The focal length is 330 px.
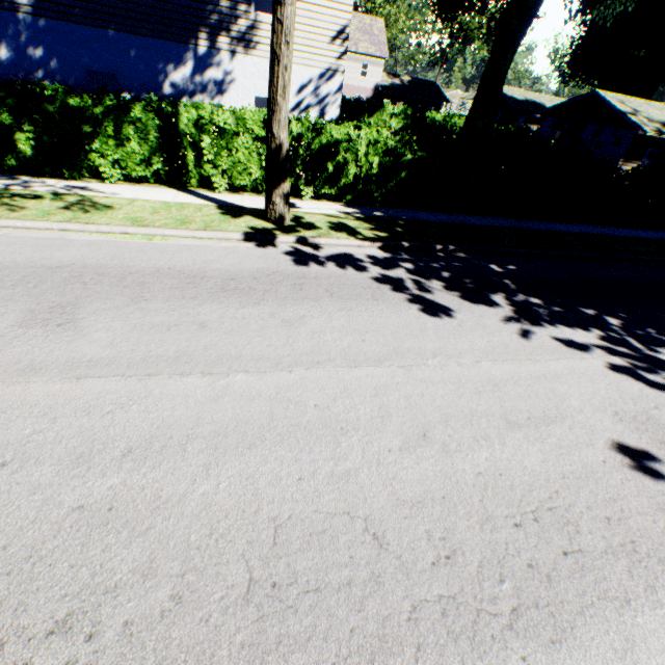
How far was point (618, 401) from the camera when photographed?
4930 mm

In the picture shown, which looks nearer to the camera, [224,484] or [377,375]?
[224,484]

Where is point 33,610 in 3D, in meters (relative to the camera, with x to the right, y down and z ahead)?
(-2.04, 1.90, 2.27)

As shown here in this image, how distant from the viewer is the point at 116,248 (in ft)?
21.5

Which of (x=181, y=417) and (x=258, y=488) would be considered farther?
(x=181, y=417)

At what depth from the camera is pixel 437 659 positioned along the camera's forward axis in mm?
2369

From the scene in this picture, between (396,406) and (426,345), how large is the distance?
154 cm

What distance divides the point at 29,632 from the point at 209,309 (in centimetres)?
393

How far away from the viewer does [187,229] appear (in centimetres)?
750

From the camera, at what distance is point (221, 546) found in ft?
8.97

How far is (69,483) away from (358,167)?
34.3 ft

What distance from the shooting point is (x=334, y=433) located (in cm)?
377

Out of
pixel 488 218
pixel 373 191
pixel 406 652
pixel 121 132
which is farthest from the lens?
pixel 488 218

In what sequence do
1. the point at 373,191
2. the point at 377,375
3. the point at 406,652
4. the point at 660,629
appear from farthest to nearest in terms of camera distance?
the point at 373,191 > the point at 377,375 > the point at 660,629 > the point at 406,652

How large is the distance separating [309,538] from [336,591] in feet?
1.42

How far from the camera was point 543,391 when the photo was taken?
4875 mm

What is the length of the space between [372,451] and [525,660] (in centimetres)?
190

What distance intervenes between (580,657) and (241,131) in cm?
1137

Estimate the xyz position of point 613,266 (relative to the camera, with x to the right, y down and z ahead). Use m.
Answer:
(8.45, -1.98, 10.00)

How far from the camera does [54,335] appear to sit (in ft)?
14.4

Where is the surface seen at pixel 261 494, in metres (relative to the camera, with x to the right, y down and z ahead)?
(-0.67, 1.51, 3.11)

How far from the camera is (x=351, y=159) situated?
1025 centimetres

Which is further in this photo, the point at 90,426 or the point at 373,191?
the point at 373,191
